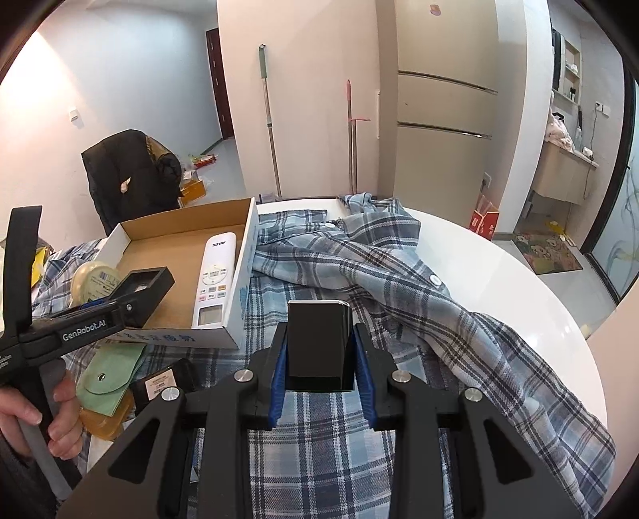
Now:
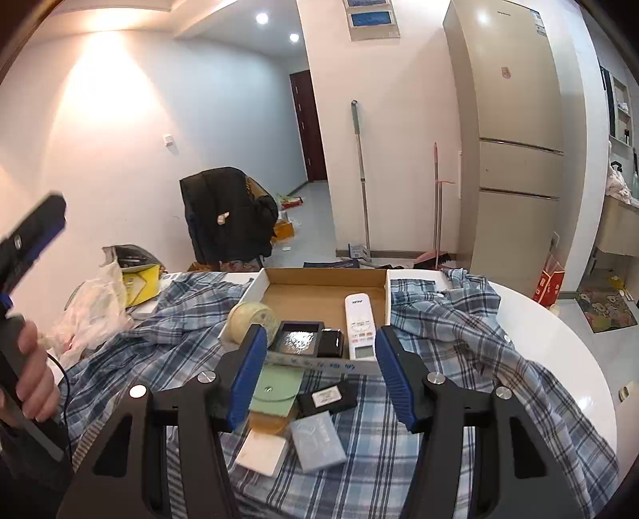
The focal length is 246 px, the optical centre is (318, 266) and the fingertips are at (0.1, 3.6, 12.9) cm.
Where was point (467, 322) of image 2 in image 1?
[367, 258]
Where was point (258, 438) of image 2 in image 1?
[97, 445]
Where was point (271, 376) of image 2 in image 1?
[108, 358]
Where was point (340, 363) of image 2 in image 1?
[173, 334]
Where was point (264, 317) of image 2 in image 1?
[104, 278]
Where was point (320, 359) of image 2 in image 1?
[148, 330]
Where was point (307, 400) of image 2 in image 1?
[141, 390]
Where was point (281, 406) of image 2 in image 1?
[110, 400]
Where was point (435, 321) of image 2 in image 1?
[314, 260]
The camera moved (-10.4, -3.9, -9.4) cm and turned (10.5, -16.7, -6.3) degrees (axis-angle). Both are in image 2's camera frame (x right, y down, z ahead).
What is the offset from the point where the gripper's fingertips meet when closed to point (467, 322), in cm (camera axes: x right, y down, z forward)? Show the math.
Same point in image 1: (367, 258)
Lens distortion: too large to triangulate
Estimated depth ≈ 29.1 cm
Right of the camera ≈ 20.7 cm
Down from the camera ≈ 7.8 cm
Offset = (right, down, depth) - fingertips = (20.7, 7.8, 29.1) - (0.1, 3.6, 12.9) = (20.6, 4.2, 16.2) cm
Between the fingers? no
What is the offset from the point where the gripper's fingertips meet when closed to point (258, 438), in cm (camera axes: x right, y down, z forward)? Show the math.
Same point in image 1: (97, 445)
Lens distortion: too large to triangulate
Estimated depth ≈ 21.7 cm
Right of the camera ≈ -6.6 cm
Down from the camera ≈ 19.0 cm
Offset = (right, down, depth) - fingertips = (-6.6, 19.0, 21.7) - (0.1, 3.6, 12.9) = (-6.7, 15.4, 8.8) cm
Between the fingers? no
